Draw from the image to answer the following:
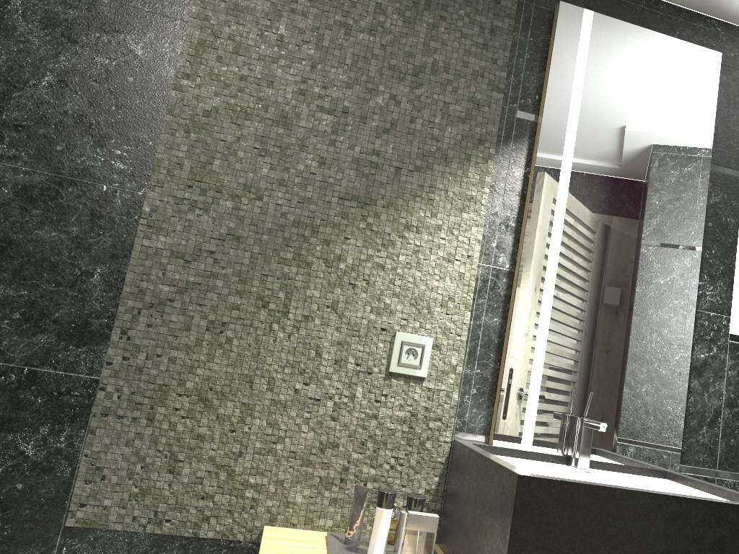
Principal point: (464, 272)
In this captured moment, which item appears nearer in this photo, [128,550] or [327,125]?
[128,550]

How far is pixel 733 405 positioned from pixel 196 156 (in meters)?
2.02

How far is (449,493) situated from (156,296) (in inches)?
41.7

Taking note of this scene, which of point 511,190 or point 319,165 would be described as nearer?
point 319,165

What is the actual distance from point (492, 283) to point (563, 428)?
0.53 meters

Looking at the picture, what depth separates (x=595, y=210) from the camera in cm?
220

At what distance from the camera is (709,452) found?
2.25m

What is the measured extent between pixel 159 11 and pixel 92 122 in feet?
1.33

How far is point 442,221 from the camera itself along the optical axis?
210cm

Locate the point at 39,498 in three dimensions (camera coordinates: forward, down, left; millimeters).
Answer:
(1717, 617, 1157)

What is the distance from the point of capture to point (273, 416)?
189cm

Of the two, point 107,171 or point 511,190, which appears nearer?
point 107,171

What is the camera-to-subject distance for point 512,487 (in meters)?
1.45

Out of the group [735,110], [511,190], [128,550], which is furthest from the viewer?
[735,110]

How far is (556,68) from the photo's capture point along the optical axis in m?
2.23

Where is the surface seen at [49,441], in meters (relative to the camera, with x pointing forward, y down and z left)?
(1.74, 0.47, 1.14)

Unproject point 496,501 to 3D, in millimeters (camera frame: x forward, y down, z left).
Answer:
(1531, 557, -79)

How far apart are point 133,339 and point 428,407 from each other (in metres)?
0.89

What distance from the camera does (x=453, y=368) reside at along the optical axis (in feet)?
6.72

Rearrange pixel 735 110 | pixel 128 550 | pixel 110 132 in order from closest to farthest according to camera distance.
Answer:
pixel 128 550 → pixel 110 132 → pixel 735 110

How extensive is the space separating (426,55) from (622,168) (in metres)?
0.79

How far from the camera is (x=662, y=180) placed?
7.50ft

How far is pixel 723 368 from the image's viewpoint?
2309mm
